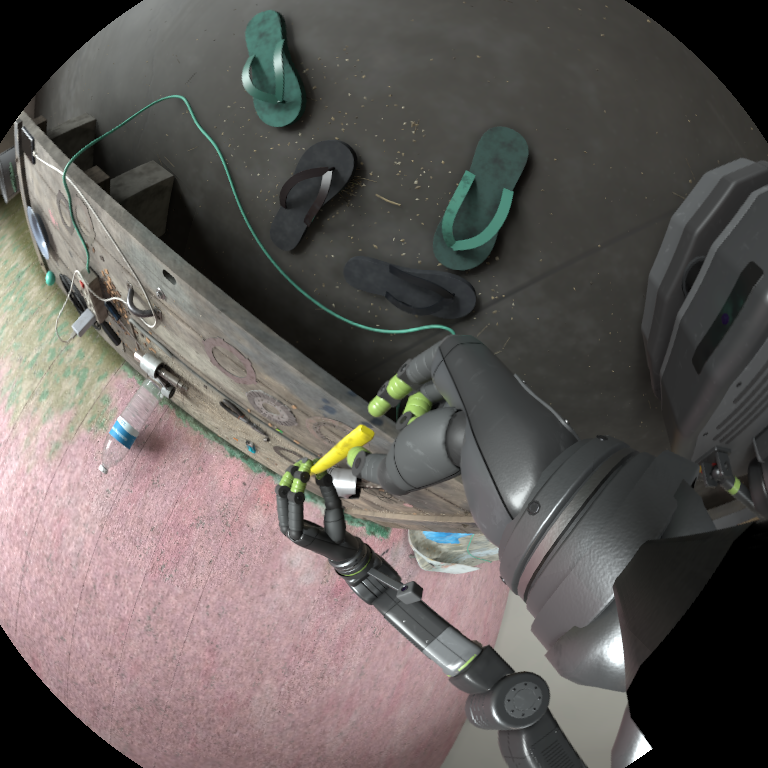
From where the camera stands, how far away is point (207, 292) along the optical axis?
26.9 cm

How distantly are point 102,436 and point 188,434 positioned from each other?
31.3 centimetres

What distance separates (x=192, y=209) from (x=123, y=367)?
0.58m

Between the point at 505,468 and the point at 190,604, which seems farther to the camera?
the point at 190,604

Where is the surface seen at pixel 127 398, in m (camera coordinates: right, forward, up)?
(-0.818, 0.598, -0.046)

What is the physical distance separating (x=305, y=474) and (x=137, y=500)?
2.432ft

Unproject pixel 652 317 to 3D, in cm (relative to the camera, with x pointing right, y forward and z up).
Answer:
(40.0, 25.7, 9.9)

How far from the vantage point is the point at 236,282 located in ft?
1.84

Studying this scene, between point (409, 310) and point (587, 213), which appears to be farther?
point (409, 310)

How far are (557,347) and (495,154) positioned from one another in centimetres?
35.6

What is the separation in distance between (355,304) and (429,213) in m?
0.24

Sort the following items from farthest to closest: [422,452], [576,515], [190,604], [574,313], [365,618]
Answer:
1. [365,618]
2. [190,604]
3. [574,313]
4. [422,452]
5. [576,515]

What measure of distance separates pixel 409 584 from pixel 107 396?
3.187 feet

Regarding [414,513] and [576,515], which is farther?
[414,513]

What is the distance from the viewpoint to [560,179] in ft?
0.77

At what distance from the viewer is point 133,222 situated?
20.8cm

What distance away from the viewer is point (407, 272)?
0.42 m

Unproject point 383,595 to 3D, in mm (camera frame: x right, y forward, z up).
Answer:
(-1, 322, -315)

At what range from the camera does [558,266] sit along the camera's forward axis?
0.33 metres

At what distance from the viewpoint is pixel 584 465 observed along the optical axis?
0.05m

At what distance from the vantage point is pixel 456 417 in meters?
0.10

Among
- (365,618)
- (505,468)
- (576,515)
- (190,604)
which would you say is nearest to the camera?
(576,515)

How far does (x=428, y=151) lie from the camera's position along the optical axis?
26.9cm
